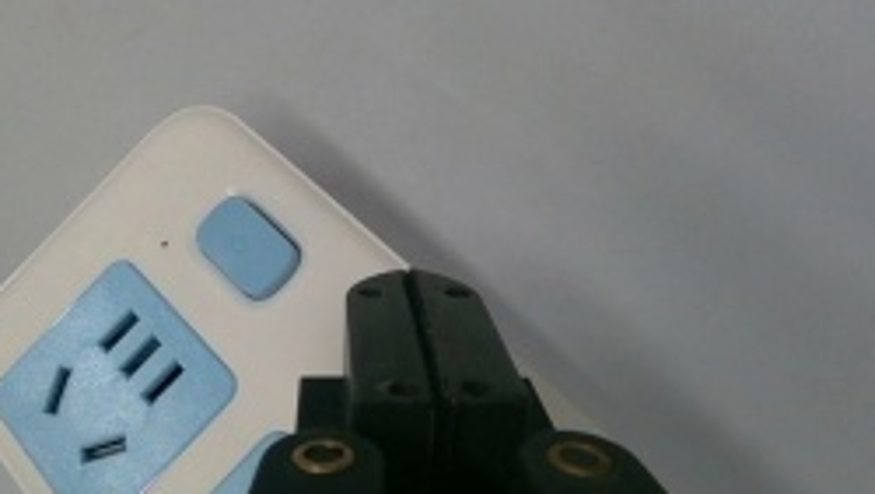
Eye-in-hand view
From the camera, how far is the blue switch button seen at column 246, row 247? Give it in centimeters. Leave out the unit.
12.5
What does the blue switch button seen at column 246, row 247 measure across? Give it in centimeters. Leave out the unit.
1.1
